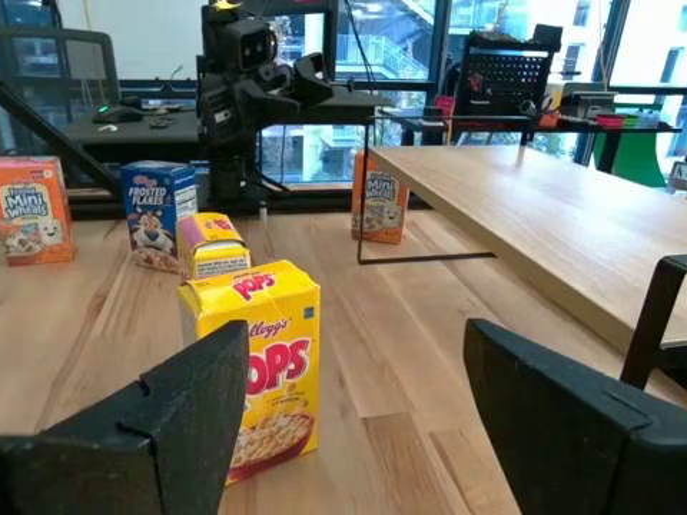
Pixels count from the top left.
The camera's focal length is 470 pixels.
[request] If I'm looking through this camera, how far away is the surface at (531, 409)? Round it.
[reply] Roughly 8 centimetres.
[request] How far from the camera would you say the surface at (96, 113) is? Round it.
[reply] Roughly 114 centimetres.
[request] Figure out whether the surface at (129, 100) or the surface at (441, 336) is nearer the camera.
[reply] The surface at (441, 336).
[request] Estimate the distance that separates the surface at (504, 99) and the surface at (96, 113). Round it.
[reply] Roughly 182 centimetres.
[request] How far would I have to move to get from the surface at (524, 96) to the surface at (610, 336) in a straight line? Round it.
[reply] Roughly 231 centimetres.
[request] Is it the case that the surface at (610, 336) lies farther from the camera than the surface at (524, 96)?
[reply] No.
[request] Let me know the depth of the surface at (504, 99). Round it.
[reply] Roughly 224 centimetres.
